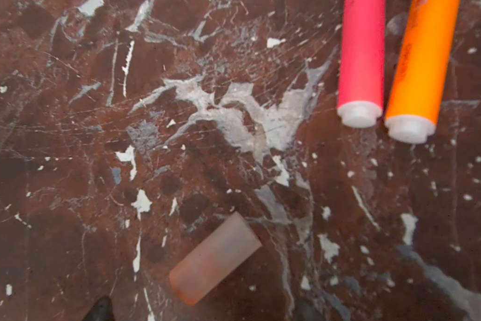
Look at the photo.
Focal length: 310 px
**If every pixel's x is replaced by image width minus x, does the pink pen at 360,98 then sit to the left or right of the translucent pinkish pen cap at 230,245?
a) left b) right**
a

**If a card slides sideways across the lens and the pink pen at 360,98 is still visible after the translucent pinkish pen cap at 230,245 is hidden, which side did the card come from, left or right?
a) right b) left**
b

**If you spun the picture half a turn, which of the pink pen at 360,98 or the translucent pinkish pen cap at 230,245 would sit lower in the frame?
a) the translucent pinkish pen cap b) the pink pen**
b

